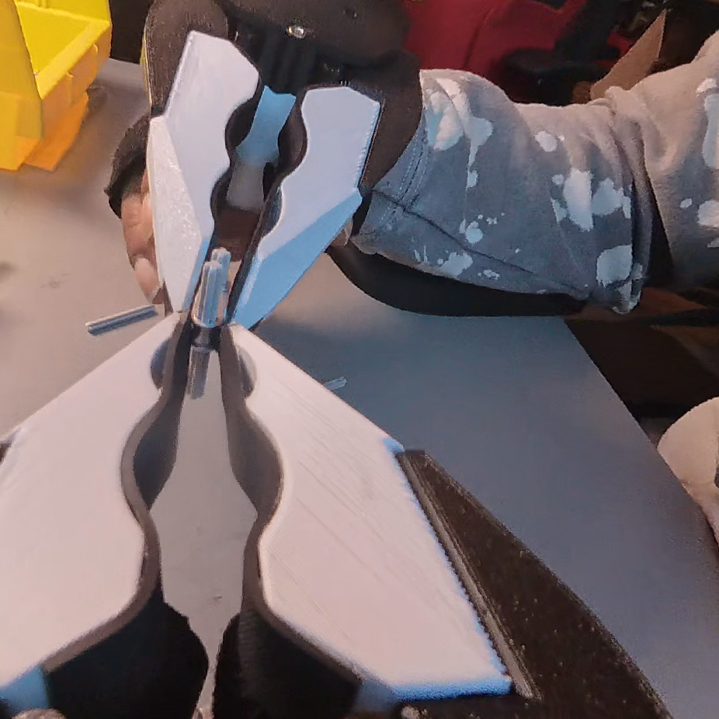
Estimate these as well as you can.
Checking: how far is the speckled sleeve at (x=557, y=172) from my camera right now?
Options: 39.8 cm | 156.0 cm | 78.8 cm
39.8 cm
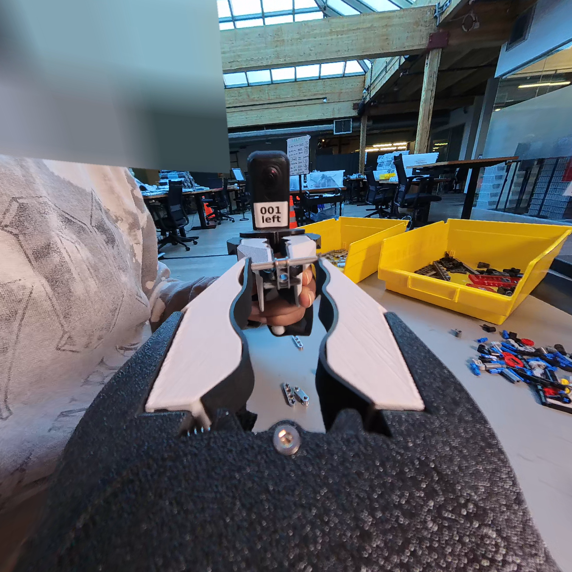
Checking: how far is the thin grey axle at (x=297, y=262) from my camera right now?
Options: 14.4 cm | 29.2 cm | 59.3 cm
14.4 cm
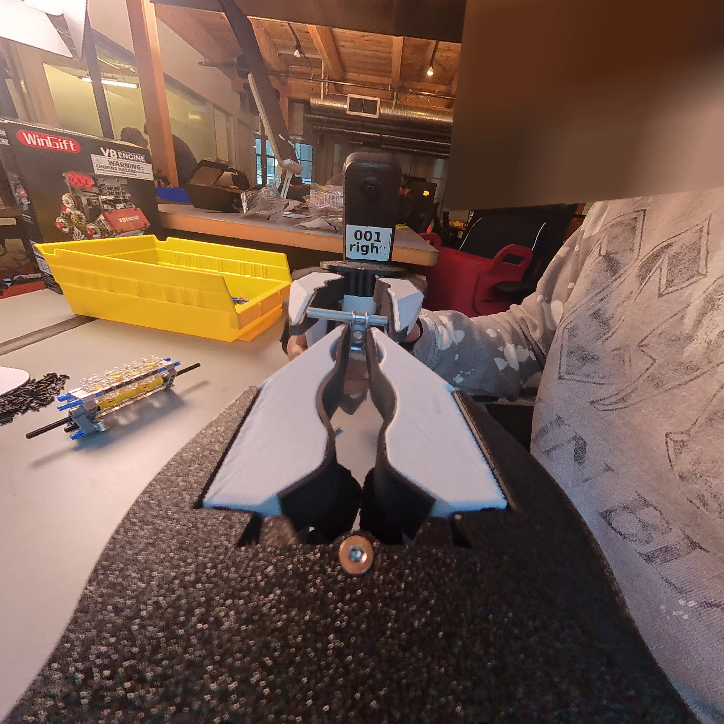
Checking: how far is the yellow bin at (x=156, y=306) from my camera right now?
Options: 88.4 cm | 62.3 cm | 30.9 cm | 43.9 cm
43.9 cm
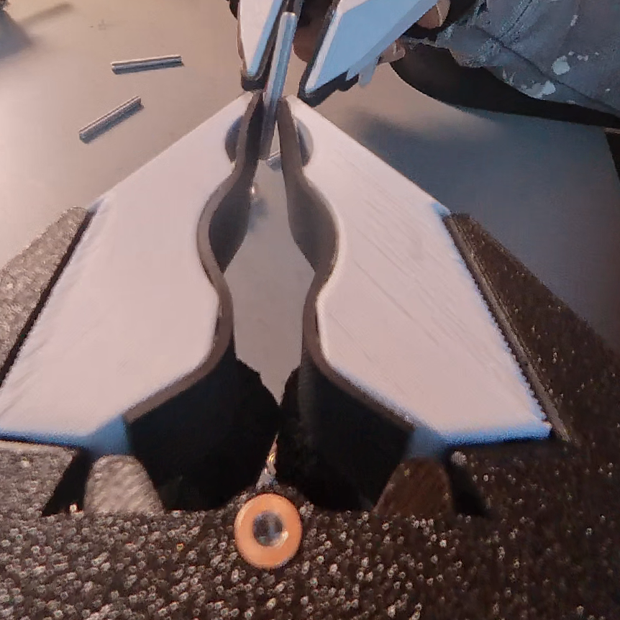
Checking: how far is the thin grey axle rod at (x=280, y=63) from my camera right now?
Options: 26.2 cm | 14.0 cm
14.0 cm
